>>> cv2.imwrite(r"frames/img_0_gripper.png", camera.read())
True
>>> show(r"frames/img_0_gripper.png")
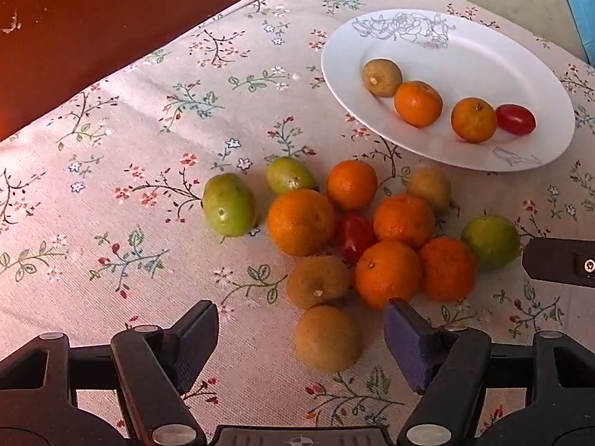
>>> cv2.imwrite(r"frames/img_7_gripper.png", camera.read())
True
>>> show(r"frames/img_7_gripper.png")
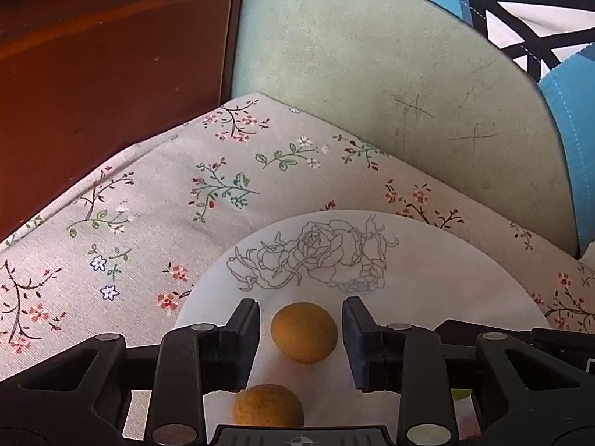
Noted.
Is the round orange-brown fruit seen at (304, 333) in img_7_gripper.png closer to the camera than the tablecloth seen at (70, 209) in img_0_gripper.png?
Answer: Yes.
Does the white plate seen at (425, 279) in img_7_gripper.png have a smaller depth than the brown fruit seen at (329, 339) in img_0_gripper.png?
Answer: No.
